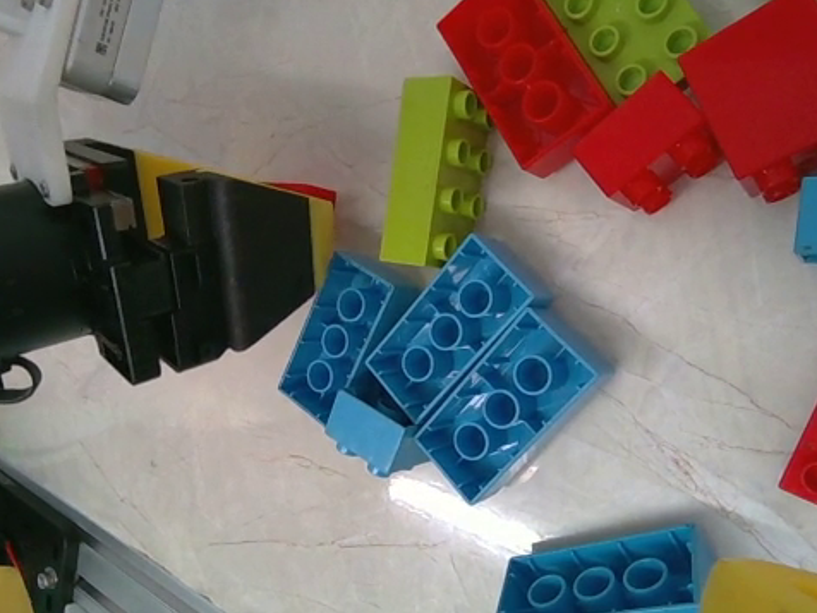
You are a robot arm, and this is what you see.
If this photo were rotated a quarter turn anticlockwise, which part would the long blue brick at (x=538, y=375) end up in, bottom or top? top
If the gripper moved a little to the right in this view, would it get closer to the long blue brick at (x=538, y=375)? yes
